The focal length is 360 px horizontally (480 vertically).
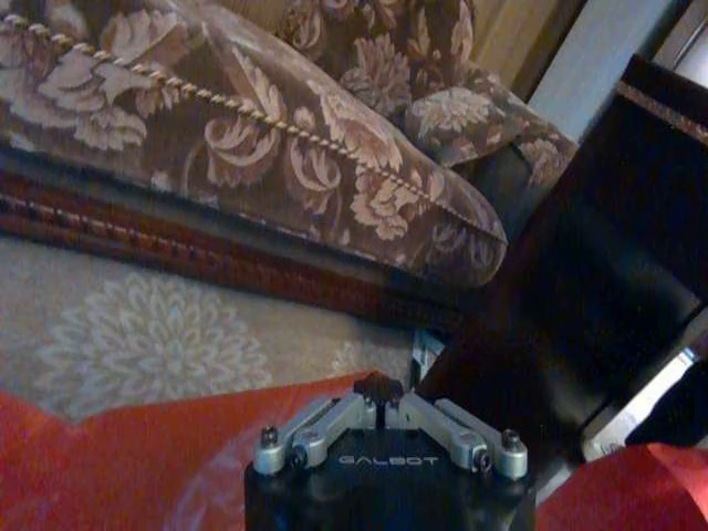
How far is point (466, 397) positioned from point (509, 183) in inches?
29.64

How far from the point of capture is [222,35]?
70.8 centimetres

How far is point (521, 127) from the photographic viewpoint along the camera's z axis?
1.296 meters

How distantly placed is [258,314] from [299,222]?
293 mm

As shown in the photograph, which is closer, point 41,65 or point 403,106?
point 41,65

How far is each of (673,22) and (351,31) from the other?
6.527ft

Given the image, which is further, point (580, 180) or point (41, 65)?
point (580, 180)

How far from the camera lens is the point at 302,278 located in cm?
99.8

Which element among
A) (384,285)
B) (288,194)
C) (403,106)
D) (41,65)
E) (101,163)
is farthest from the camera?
(403,106)

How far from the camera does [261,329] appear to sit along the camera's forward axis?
96.0 cm

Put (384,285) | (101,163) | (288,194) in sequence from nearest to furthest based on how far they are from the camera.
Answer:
1. (101,163)
2. (288,194)
3. (384,285)

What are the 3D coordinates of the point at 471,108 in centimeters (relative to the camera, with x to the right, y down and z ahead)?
(41.0, -43.9, 131.3)

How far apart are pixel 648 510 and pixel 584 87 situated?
2.468 meters

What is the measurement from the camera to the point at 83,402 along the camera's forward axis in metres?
0.631

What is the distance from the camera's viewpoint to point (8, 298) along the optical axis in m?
0.666

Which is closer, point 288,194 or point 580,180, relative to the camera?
point 580,180

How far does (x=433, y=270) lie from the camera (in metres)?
1.048

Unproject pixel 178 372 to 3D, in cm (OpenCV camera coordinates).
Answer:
(-38.4, 16.4, 76.0)

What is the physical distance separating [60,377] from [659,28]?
2915mm

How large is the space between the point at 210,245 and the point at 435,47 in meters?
1.119

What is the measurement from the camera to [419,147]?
4.300 ft

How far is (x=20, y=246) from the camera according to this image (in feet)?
2.411

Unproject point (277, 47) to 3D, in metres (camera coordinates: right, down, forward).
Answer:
(-0.237, -0.478, 1.029)
